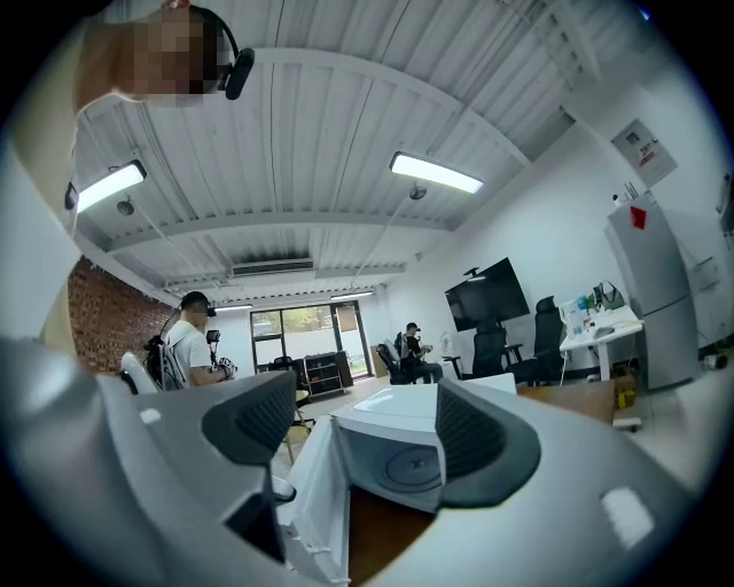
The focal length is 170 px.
Input: At what distance from the camera does the spot at column 361, row 120 appear, in centimetres? Digits only.
Output: 141
Input: Which of these is closer to the viewer: the spot at column 266, row 184 or the spot at column 460, row 419?
Output: spot at column 460, row 419
Input: Where along the depth axis is the spot at column 458, row 430, counting from the camera, in centimetres? Digits only.
Output: 6
Input: What distance is the spot at column 209, row 222 from the camera at, in centimetres? Digits only.
Output: 192
Input: What's the length of the vector from the spot at column 458, row 430 to the spot at column 209, row 222, in centimetres? Digits only.
Output: 311
Input: Next, the distance between the spot at column 361, row 120 and the spot at column 460, row 419. [centimetres] Digits only.
Output: 219
